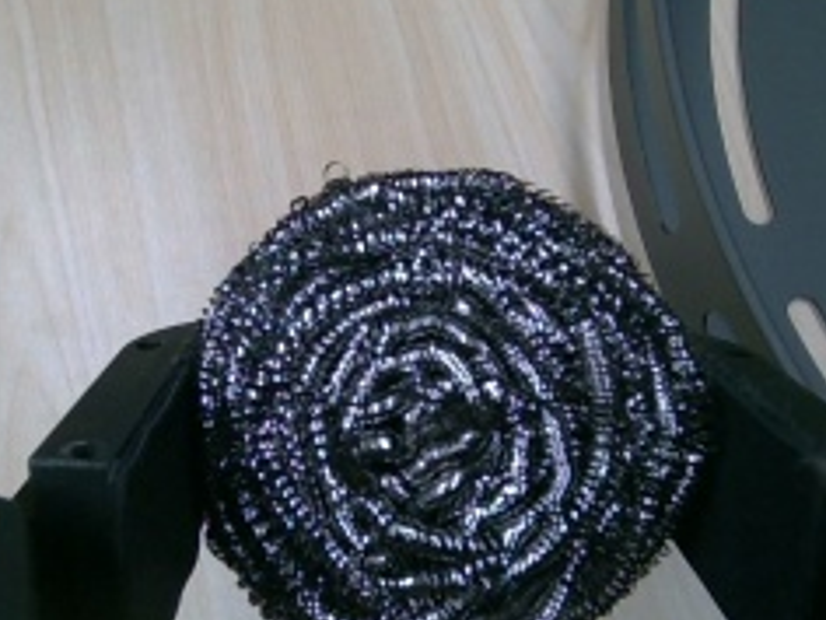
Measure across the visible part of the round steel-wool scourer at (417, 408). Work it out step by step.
Physical size ≈ 4.7 cm
Edges: (254, 253), (617, 598)
Apparent size = √((617 − 254)² + (598 − 253)²) = 501 px
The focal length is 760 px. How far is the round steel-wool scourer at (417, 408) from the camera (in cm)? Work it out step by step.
Depth = focal length × physical size ÷ apparent size = 760 × 4.7 ÷ 501 = 7.1 cm
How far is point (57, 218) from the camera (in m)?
0.211
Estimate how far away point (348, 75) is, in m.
0.214
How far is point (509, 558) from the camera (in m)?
0.066
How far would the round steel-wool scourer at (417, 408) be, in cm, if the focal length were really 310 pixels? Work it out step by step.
Depth = focal length × physical size ÷ apparent size = 310 × 4.7 ÷ 501 = 2.9 cm
